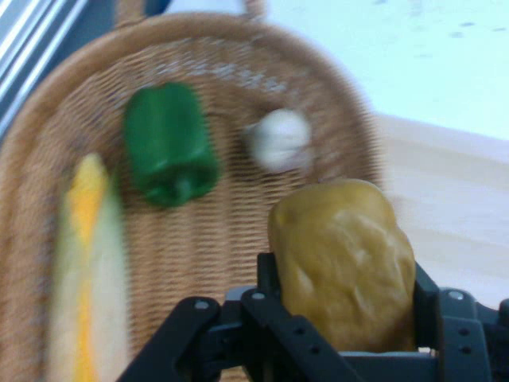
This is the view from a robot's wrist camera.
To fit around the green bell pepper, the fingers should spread 0.062 m.
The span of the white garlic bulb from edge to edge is 0.051 m.
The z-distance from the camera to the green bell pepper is 0.337 m.
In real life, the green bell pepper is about 0.091 m long.
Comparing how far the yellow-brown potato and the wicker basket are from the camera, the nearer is the yellow-brown potato.
